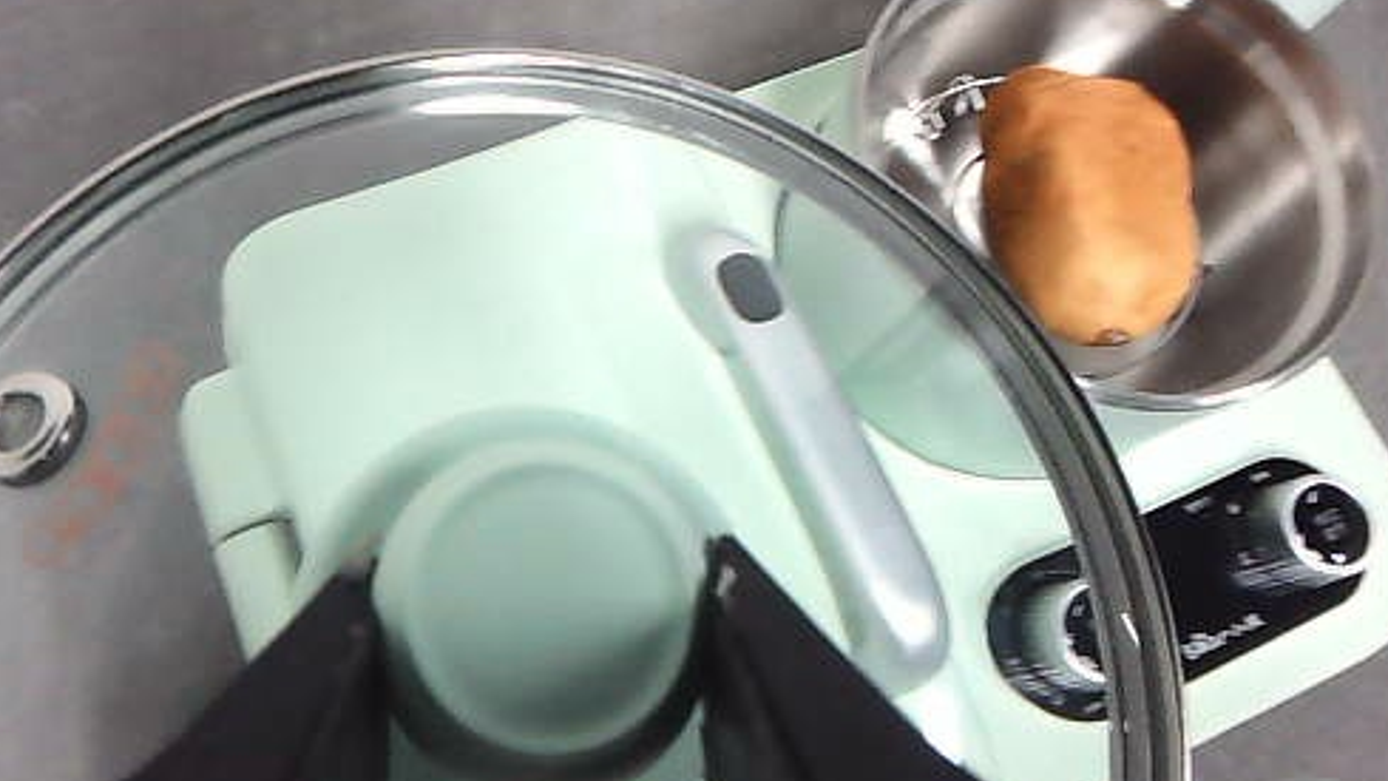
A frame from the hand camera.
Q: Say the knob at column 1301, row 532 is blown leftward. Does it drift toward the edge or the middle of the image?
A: the middle
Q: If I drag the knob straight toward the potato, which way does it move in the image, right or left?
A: left
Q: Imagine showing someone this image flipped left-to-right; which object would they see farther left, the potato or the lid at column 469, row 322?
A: the potato
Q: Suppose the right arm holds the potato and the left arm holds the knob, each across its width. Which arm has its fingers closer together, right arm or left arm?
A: left arm
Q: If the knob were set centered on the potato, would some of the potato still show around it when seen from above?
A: yes
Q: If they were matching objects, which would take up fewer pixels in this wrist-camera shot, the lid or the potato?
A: the potato
